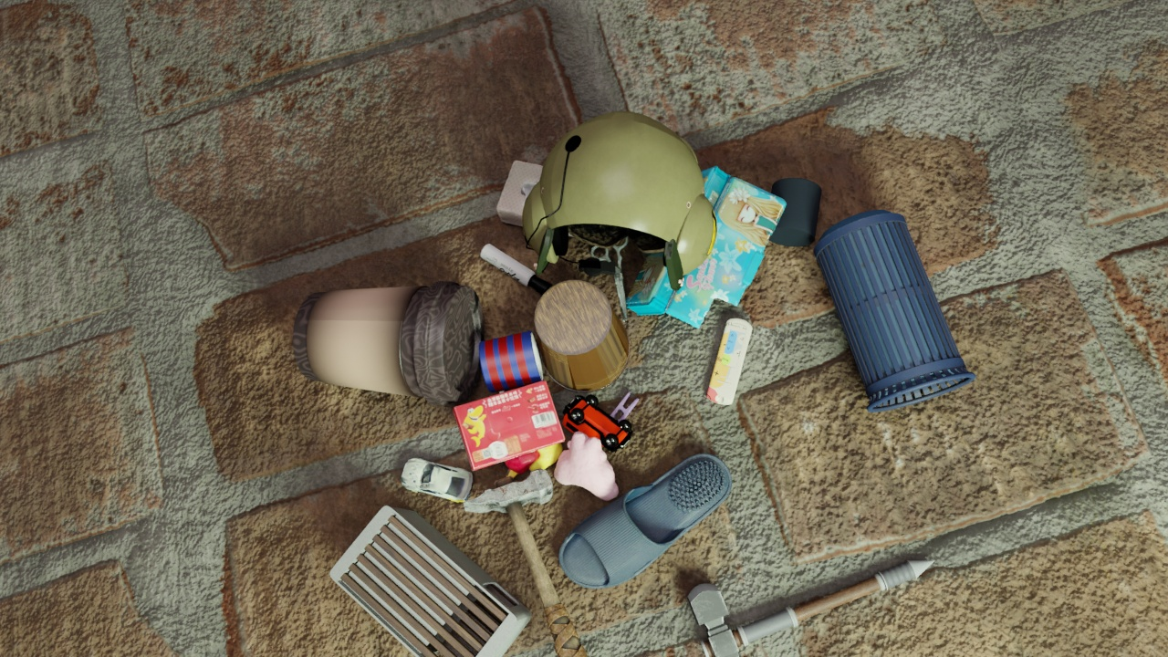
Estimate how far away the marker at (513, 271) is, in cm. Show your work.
Edge pixels: (481, 249), (547, 290)
Actual size parallel to the image plane ≈ 11.7 cm
Apparent size = √((547 − 481)² + (290 − 249)²) = 78 px
Focal length ≈ 840 px
Depth = focal length × actual size / apparent size = 840 × 11.7 / 78 = 126.0 cm
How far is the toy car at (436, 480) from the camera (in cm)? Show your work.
Edge pixels: (402, 471), (471, 488)
Actual size parallel to the image plane ≈ 10.0 cm
Apparent size = √((471 − 402)² + (488 − 471)²) = 71 px
Depth = focal length × actual size / apparent size = 840 × 10.0 / 71 = 118.3 cm
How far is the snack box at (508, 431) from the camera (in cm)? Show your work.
Edge pixels: (463, 439), (556, 409)
Actual size parallel to the image plane ≈ 13.3 cm
Apparent size = √((556 − 463)² + (439 − 409)²) = 98 px
Depth = focal length × actual size / apparent size = 840 × 13.3 / 98 = 114.0 cm
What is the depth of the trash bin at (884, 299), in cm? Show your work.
Edge pixels: (858, 213), (923, 399)
Actual size parallel to the image plane ≈ 26.6 cm
Apparent size = √((923 − 858)² + (399 − 213)²) = 197 px
Depth = focal length × actual size / apparent size = 840 × 26.6 / 197 = 113.4 cm
